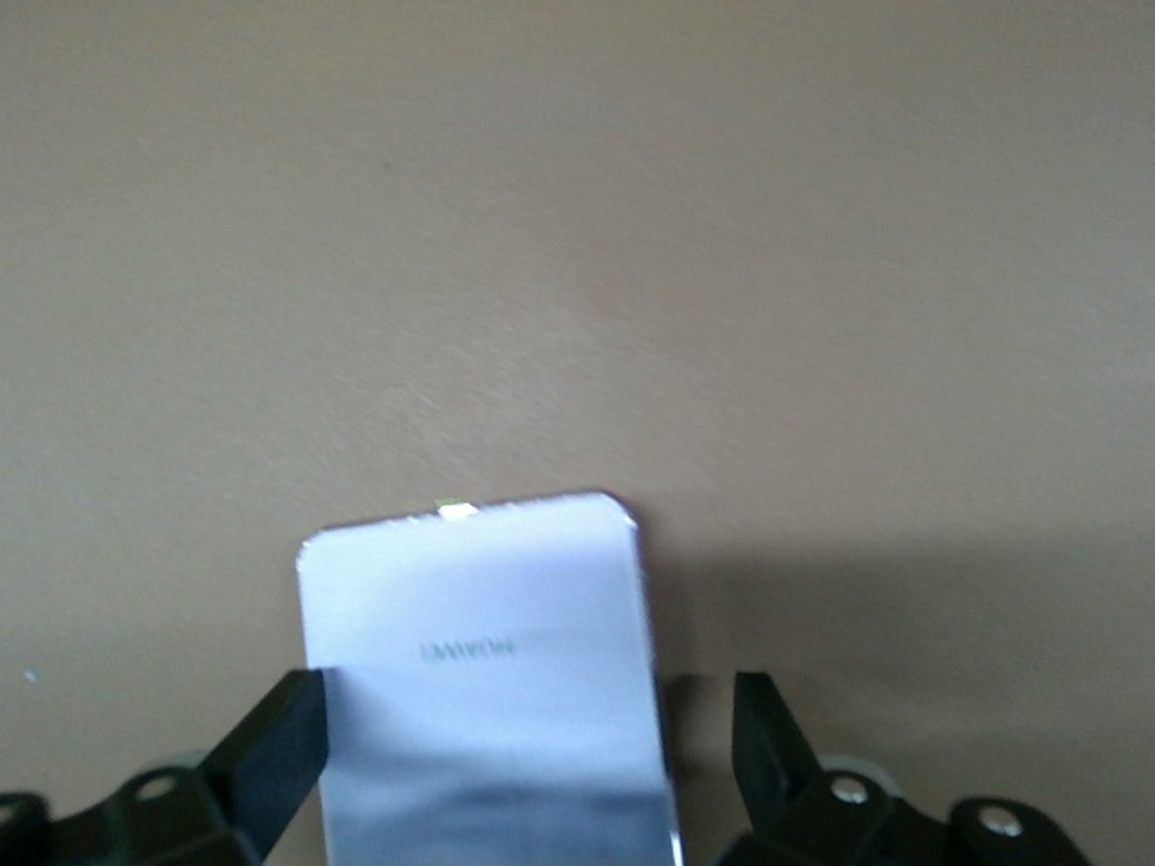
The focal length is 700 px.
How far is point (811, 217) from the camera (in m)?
0.16
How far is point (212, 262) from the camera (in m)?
0.18
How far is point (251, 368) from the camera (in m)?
0.17
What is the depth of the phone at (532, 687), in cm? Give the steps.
Actual size ≈ 7.0 cm
Edges: (328, 709), (655, 675)
Apparent size = √((655 − 328)² + (709 − 675)²) = 329 px
Distance = focal length × actual size / apparent size = 700 × 7.0 / 329 = 14.9 cm
